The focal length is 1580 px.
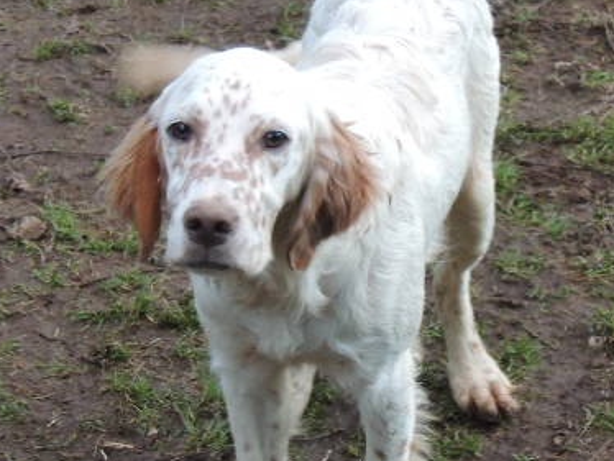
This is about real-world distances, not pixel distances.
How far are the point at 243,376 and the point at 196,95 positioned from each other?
75 centimetres

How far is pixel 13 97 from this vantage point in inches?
227

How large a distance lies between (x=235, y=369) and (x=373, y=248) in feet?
1.37

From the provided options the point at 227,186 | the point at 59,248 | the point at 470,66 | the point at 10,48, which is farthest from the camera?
the point at 10,48

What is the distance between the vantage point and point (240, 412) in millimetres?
3523

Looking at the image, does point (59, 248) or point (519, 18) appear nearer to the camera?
point (59, 248)

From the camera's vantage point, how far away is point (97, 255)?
4993mm

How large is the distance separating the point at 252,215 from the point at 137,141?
370mm

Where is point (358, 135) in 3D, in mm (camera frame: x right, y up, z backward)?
(106, 195, -3250)

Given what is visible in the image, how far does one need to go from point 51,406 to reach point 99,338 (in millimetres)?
302

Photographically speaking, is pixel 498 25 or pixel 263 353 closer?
pixel 263 353

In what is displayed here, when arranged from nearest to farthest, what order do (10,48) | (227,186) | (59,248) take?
1. (227,186)
2. (59,248)
3. (10,48)

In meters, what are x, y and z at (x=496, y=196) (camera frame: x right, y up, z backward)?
(0.62, 0.11, -5.19)

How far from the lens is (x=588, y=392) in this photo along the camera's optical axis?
4.35 m

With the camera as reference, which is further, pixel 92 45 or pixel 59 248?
pixel 92 45

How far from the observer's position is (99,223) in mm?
5128

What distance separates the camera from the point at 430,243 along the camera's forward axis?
3.74m

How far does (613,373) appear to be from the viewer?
14.5 feet

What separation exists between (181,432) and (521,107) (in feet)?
6.59

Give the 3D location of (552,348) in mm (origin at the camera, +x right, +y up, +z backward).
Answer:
(711, -342, -4561)

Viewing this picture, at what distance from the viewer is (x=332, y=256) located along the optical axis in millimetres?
3170

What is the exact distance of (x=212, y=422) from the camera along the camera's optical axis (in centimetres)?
431

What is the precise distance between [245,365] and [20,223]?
1.93 m
